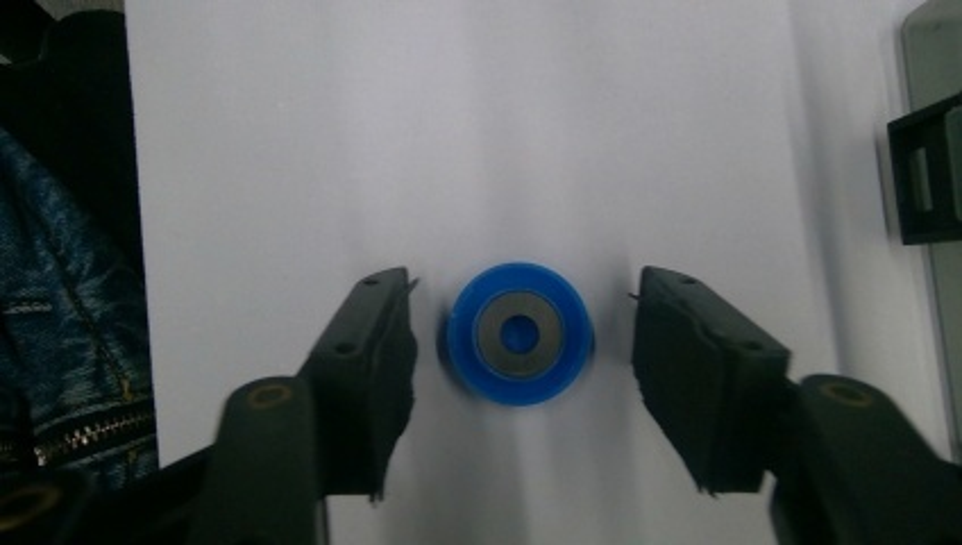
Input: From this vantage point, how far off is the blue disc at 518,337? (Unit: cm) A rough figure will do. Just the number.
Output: 10
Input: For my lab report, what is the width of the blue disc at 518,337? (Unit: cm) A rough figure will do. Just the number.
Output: 3
